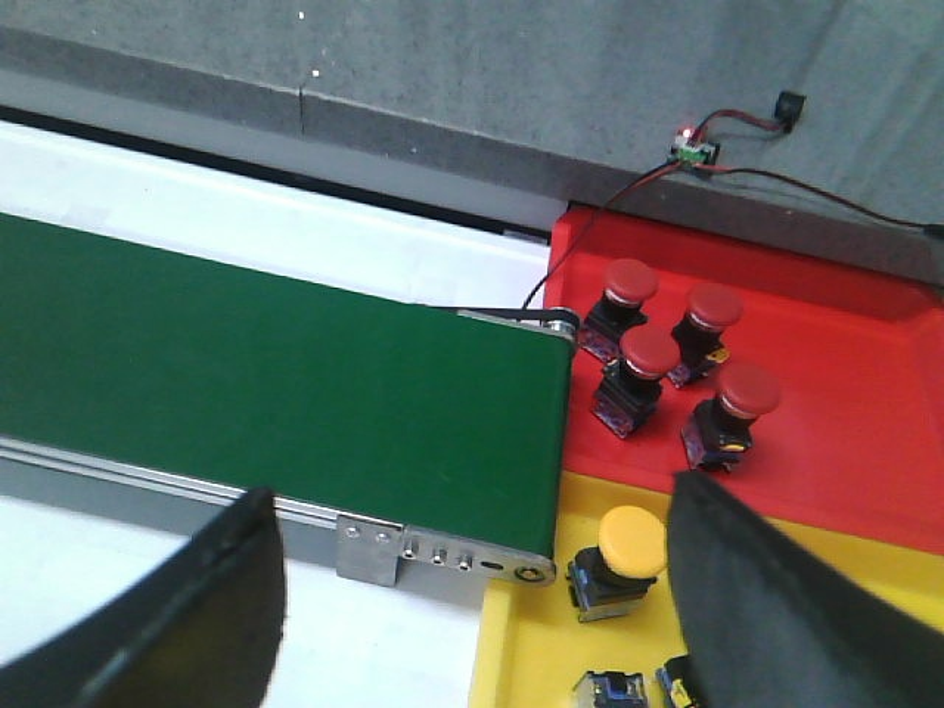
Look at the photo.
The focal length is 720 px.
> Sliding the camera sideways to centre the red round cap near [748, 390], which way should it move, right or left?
right
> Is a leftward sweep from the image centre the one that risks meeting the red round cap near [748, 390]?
no
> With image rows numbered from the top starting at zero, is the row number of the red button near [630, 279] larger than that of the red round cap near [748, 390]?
no
